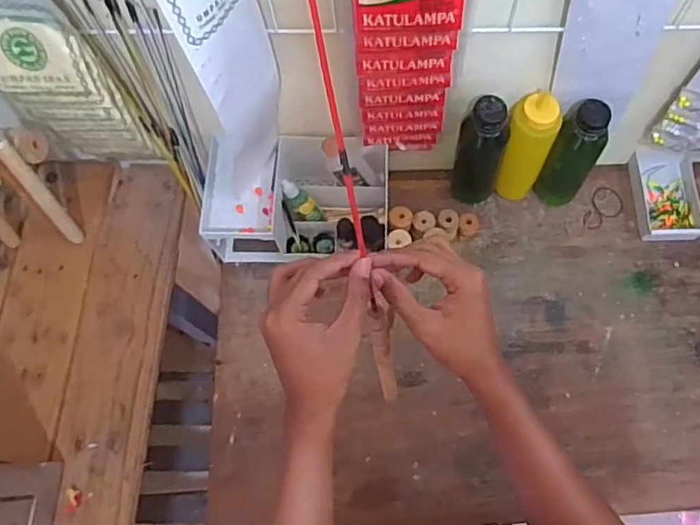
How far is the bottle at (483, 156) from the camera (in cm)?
74.5
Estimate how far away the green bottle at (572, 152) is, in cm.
75.0
